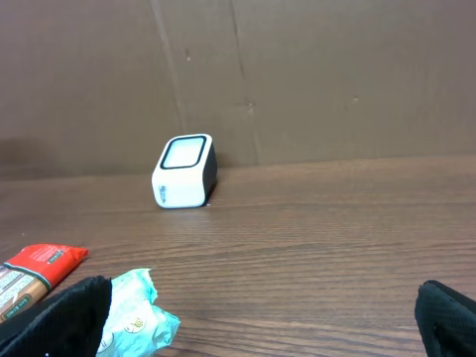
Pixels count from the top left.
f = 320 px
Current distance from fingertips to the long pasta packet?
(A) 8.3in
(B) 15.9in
(B)
